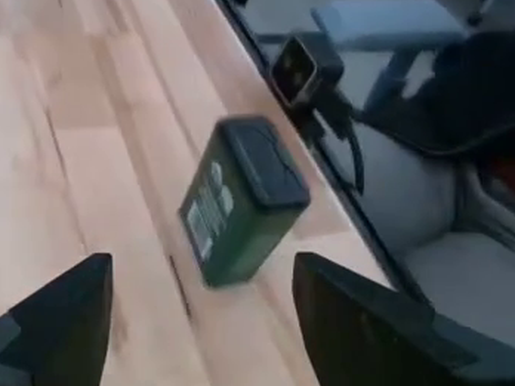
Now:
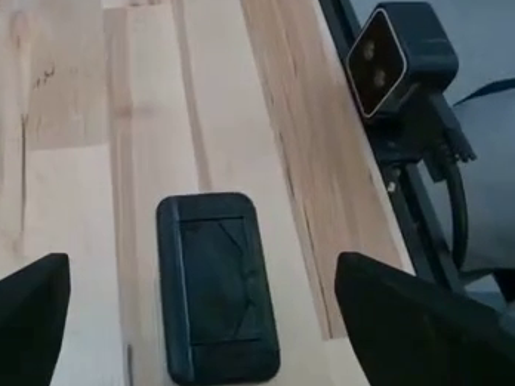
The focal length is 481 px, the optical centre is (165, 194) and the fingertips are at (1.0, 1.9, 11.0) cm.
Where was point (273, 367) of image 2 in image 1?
[305, 201]
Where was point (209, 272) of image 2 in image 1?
[261, 153]
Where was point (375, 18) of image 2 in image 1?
[290, 41]
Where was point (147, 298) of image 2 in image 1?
[173, 224]
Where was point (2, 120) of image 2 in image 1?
[28, 111]
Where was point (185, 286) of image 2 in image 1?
[251, 161]
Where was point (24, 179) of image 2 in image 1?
[58, 149]
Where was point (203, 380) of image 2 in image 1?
[274, 205]
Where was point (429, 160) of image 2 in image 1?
[335, 126]
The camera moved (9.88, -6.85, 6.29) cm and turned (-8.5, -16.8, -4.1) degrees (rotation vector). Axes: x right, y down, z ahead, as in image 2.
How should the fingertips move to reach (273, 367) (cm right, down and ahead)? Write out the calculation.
Match in image 1: (305, 201)
Lens distortion: small
Corrected for the turn = (305, 201) rotated by (8.5, 16.8, 4.1) degrees = (481, 142)
Parallax in y = 142 - 367 = -225 px
Pixels from centre = 142 - 194 = -52 px
Depth = (focal length · move down - pixels from centre · move ahead) / parallax = (481 · (-6.85) - (-52) · 6.29) / (-225) = (-3294.85 - (-327.08)) / (-225) = -2967.77 / (-225) = 13.2 cm
Right of the camera = (x - centre x) · depth / focal length = (273 - 165) · 13.2 / 481 = 3.0 cm
Down from the camera = (y - centre y) · depth / focal length = (367 - 194) · 13.2 / 481 = 4.7 cm
Offset = (right, down, depth) - fingertips = (3.0, 4.7, 13.2) - (1.0, 1.9, 11.0) = (2.0, 2.8, 2.2) cm
If I closed now, would that point be between the fingertips? no
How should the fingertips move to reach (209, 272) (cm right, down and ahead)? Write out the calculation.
Match in image 1: (261, 153)
Lens distortion: small
Corrected for the turn = (261, 153) rotated by (8.5, 16.8, 4.1) degrees = (433, 84)
Parallax in x = 433 - 209 = 224 px
Pixels from centre = 433 - 165 = 268 px
Depth = (focal length · move right - pixels from centre · move ahead) / parallax = (481 · 9.88 - 268 · 6.29) / 224 = (4752.28 - 1685.72) / 224 = 3066.56 / 224 = 13.7 cm
Right of the camera = (x - centre x) · depth / focal length = (209 - 165) · 13.7 / 481 = 1.3 cm
Down from the camera = (y - centre y) · depth / focal length = (272 - 194) · 13.7 / 481 = 2.2 cm
Offset = (right, down, depth) - fingertips = (1.3, 2.2, 13.7) - (1.0, 1.9, 11.0) = (0.3, 0.3, 2.7) cm
If I closed now, would that point be between the fingertips? no
